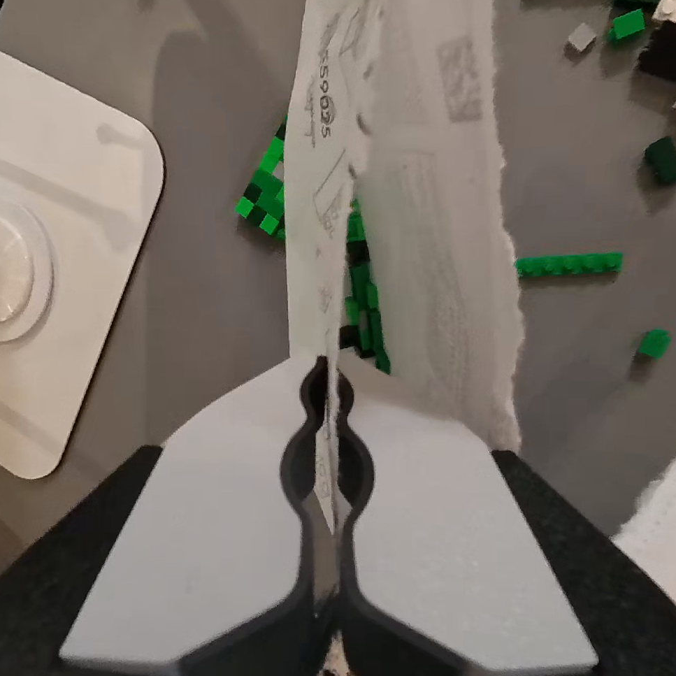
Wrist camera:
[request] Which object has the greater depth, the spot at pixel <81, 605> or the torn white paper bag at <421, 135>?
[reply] the torn white paper bag at <421, 135>
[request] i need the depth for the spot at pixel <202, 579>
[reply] ~0.069 m
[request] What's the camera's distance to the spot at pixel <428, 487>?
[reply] ~0.086 m
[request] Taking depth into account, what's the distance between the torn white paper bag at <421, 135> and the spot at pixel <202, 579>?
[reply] ~0.079 m
